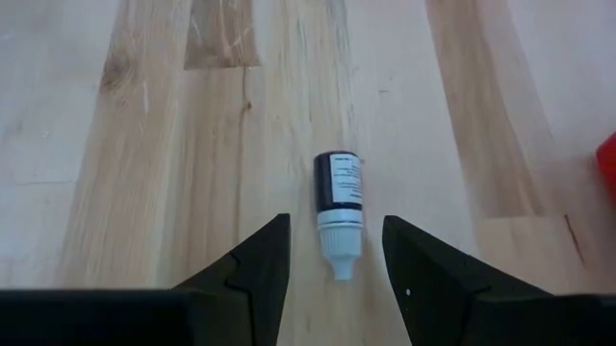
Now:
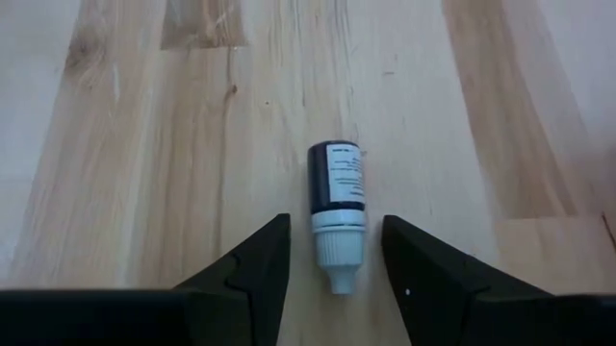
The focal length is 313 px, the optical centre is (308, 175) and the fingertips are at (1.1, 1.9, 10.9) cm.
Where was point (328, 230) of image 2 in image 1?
[331, 226]
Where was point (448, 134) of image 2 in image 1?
[435, 144]
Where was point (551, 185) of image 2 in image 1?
[523, 188]
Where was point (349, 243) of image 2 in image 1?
[349, 237]
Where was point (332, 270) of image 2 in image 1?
[335, 259]
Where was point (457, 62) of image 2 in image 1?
[444, 82]
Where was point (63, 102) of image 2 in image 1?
[100, 116]
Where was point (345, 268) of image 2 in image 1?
[345, 258]
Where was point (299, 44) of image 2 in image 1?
[306, 65]
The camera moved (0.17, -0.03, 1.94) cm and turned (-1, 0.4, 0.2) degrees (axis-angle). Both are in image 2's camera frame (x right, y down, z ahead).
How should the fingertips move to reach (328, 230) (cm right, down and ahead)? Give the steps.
Match in image 1: (331, 226)
Lens distortion: small, but the point shifts too little to triangulate reliably
Estimated depth ≈ 9.9 cm
Right of the camera = (x - centre x) * depth / focal length = (328 - 308) * 9.9 / 313 = 0.6 cm
Down from the camera = (y - centre y) * depth / focal length = (230 - 175) * 9.9 / 313 = 1.7 cm
From the fingertips = (right, down, depth) - fingertips = (0.6, 1.7, 9.9) - (1.1, 1.9, 10.9) = (-0.5, -0.2, -1.0) cm
Between the fingers? yes
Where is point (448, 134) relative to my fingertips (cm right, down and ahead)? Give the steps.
Match in image 1: (435, 144)
Lens distortion: small
Without the rotation = (435, 144) rotated by (1, -0.4, -0.2) degrees = (433, 138)
Shift in x = 433 - 448 = -15 px
Pixels from centre = 433 - 308 = 125 px
Depth = (focal length * move right - pixels from centre * move ahead) / shift = (313 * 0.17 - 125 * 1.94) / (-15) = (53.21 - 242.5) / (-15) = -189.29 / (-15) = 12.6 cm
Right of the camera = (x - centre x) * depth / focal length = (448 - 308) * 12.6 / 313 = 5.6 cm
Down from the camera = (y - centre y) * depth / focal length = (134 - 175) * 12.6 / 313 = -1.7 cm
From the fingertips = (right, down, depth) - fingertips = (5.6, -1.7, 12.6) - (1.1, 1.9, 10.9) = (4.5, -3.6, 1.7) cm
Between the fingers? no
